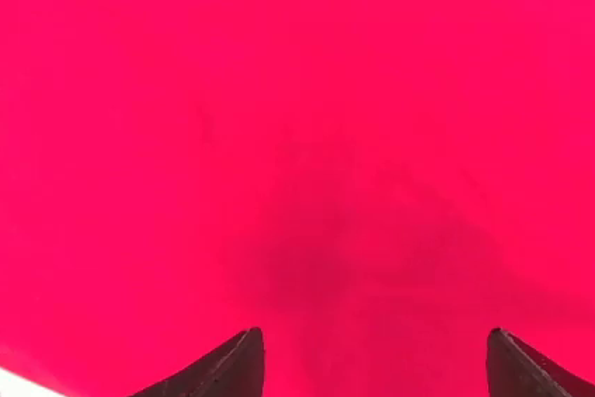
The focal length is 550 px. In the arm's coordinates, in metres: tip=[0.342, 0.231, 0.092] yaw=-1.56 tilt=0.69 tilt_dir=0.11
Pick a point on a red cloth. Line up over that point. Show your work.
Red cloth: pixel (375, 149)
Where the gripper would land: (390, 288)
Gap right in the image ≈ -0.006 m
Gap up in the image ≈ 0.054 m
Image right, in the arm's axes = (cos(yaw), sin(yaw)) = (cos(-1.56), sin(-1.56)) = (0.011, -1.000)
Image up, in the arm's axes = (-sin(yaw), cos(yaw)) = (1.000, 0.011)
Move = gap right × image right + gap up × image up = -0.006 × (0.011, -1.000) + 0.054 × (1.000, 0.011) = (0.054, 0.007) m
Goal = tip + move = (0.342, 0.231) + (0.054, 0.007) = (0.396, 0.238) m
Distance to move = √(0.054² + 0.007²) = 0.054 m
Lined up to begin with (within 0.02 m)? 0.054 ≥ 0.02, so no
